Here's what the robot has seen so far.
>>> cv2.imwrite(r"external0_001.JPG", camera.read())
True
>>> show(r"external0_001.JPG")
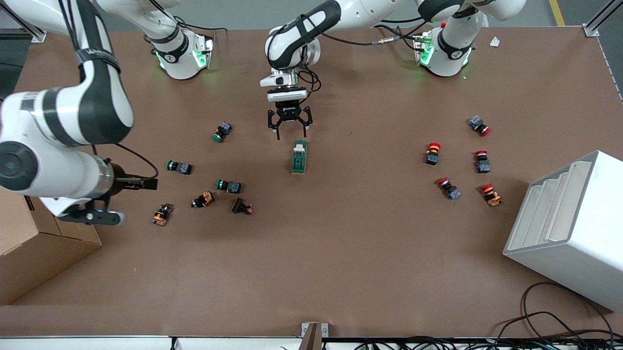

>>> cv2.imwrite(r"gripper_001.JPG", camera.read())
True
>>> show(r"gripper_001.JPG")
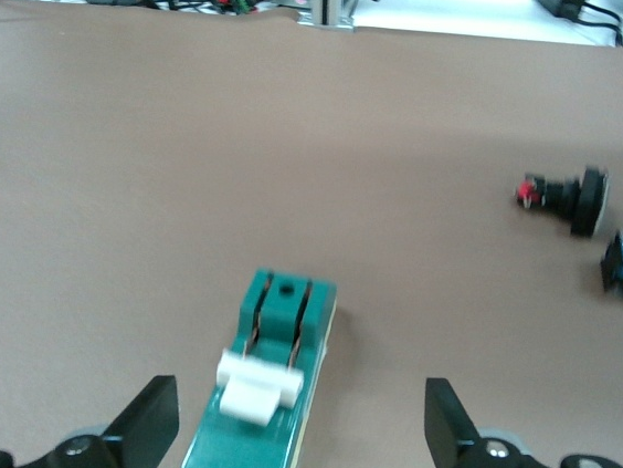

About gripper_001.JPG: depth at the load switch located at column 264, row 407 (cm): 18.4
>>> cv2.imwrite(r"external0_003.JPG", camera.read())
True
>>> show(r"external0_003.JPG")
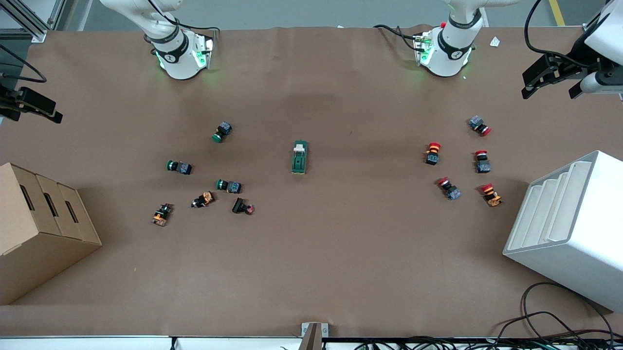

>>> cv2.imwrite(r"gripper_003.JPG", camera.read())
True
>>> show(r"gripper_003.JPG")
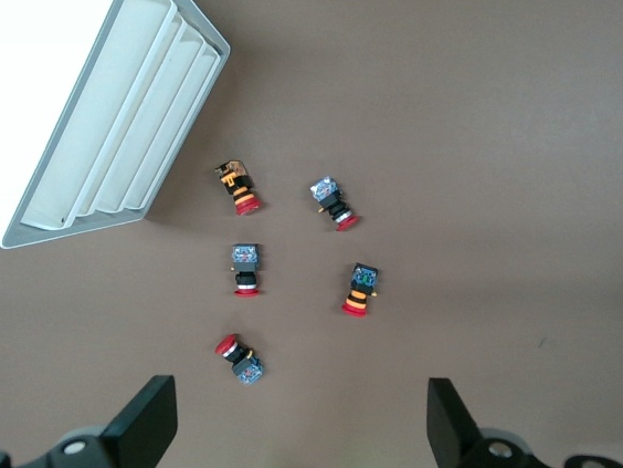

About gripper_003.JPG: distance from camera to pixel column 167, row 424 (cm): 14.6
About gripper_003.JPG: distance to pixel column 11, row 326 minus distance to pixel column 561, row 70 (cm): 10.0
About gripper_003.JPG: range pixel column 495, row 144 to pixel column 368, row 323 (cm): 33.0
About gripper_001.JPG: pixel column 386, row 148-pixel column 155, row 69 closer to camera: pixel column 386, row 148
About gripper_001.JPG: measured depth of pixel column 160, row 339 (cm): 25.7
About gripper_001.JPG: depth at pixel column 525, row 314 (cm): 26.8
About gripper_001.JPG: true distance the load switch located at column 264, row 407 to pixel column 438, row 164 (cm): 28.1
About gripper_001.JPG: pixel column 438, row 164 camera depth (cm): 38.7
